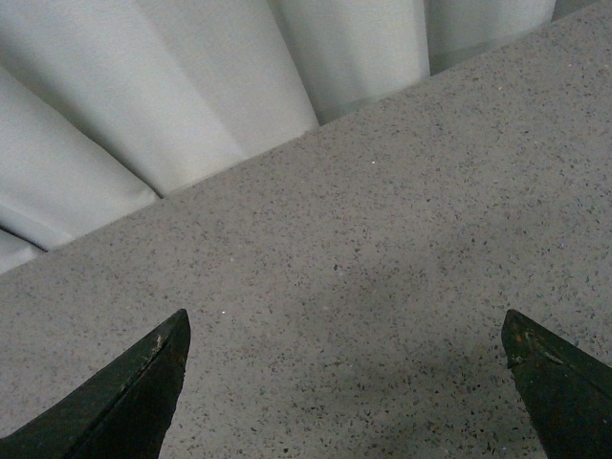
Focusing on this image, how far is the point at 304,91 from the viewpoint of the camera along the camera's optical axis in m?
0.32

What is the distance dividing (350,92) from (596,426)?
32.6cm

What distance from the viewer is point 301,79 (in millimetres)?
344

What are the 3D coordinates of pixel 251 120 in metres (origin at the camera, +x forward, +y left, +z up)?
(0.313, 0.045, 0.093)

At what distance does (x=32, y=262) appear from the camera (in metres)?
0.38

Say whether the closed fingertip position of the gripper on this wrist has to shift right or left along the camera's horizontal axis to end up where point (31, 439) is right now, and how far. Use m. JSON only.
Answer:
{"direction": "left", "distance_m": 0.051}

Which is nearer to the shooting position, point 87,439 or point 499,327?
point 87,439

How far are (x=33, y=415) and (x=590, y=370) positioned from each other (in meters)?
0.37

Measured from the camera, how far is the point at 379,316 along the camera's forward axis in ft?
0.80

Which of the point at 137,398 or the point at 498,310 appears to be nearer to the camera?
the point at 137,398

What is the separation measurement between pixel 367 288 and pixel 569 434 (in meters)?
0.18

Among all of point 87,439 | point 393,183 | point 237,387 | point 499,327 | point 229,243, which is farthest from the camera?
point 229,243

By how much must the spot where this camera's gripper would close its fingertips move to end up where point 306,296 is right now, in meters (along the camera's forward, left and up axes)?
(0.166, 0.008, -0.021)

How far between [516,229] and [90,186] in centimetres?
33.3

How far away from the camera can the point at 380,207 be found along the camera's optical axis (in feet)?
0.92

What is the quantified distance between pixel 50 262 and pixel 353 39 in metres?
0.35

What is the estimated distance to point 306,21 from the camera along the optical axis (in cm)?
29.5

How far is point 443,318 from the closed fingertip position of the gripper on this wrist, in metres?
0.15

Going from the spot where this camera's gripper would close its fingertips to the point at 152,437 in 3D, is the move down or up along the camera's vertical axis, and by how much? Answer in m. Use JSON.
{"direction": "down", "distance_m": 0.021}

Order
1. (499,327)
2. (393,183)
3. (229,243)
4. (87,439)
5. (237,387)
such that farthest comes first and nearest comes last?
(229,243)
(393,183)
(237,387)
(499,327)
(87,439)

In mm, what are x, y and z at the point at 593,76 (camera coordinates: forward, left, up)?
(271, -205, 113)

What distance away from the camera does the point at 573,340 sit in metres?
0.20

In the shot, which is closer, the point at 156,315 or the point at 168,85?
the point at 168,85

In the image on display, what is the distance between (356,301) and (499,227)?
104 mm

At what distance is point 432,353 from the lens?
0.22 metres

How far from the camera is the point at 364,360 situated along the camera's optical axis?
0.23 m

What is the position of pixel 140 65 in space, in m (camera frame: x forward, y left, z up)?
(0.258, 0.114, 0.115)
